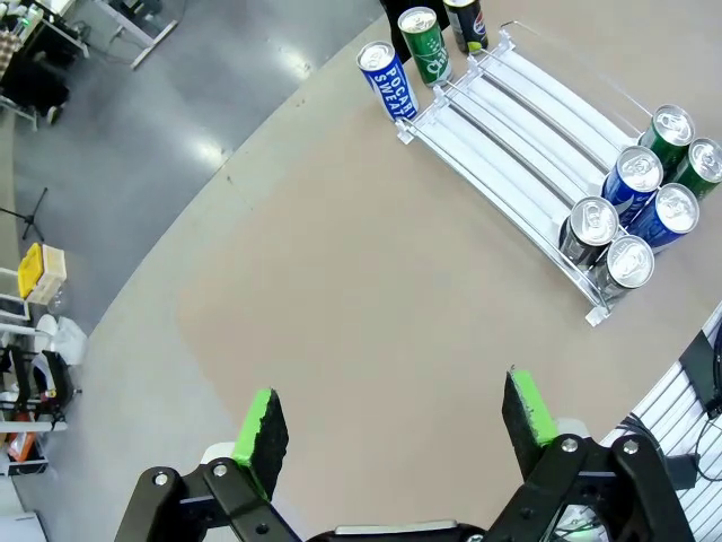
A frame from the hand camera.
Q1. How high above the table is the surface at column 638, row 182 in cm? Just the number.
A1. 14.2

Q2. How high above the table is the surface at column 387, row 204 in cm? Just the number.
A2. 0.0

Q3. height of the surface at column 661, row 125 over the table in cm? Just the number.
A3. 14.1

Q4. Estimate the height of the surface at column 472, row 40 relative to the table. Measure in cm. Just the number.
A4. 3.4

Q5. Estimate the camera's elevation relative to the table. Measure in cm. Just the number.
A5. 52.2

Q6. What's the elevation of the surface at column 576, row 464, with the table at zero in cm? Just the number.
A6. 41.9

